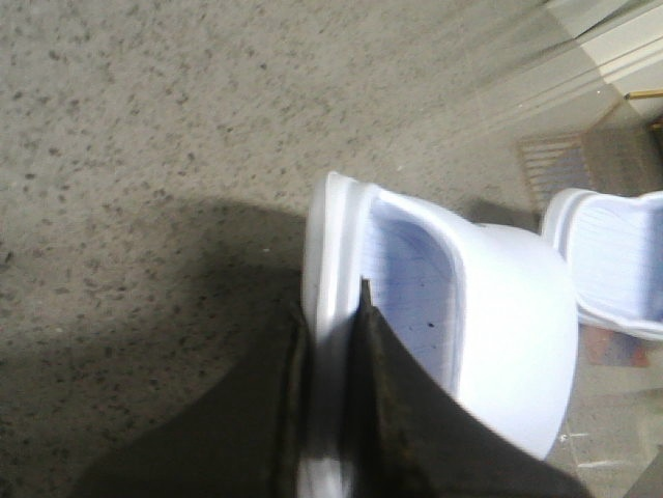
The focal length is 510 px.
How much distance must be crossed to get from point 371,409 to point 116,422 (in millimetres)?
92

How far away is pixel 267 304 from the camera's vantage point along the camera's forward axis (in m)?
0.195

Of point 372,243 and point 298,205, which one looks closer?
point 372,243

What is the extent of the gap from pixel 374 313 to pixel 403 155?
0.698 ft

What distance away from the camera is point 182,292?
0.557 feet

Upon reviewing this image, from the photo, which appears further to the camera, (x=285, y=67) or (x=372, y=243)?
(x=285, y=67)

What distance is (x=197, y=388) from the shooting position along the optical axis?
6.42 inches

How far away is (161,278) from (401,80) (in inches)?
9.19

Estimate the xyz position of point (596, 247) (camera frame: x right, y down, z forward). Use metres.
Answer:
(0.196, 0.016, 0.381)

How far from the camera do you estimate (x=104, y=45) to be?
0.177 metres

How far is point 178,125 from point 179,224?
0.039 meters

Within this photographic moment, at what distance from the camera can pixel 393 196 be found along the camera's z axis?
153 millimetres

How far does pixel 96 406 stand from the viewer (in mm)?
140

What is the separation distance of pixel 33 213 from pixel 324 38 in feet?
0.629

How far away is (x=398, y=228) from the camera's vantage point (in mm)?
170

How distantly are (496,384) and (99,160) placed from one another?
14.7 centimetres

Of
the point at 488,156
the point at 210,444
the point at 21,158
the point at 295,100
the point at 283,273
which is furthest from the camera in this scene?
the point at 488,156

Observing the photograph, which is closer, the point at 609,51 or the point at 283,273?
the point at 283,273

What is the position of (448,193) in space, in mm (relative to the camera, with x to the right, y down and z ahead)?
(78, -22, 343)

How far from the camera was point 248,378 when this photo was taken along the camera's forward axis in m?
0.084

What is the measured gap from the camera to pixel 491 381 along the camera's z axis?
0.166m

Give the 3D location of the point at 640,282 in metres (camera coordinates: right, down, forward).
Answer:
(0.242, 0.044, 0.402)

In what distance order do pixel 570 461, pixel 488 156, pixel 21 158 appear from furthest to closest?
pixel 488 156
pixel 570 461
pixel 21 158
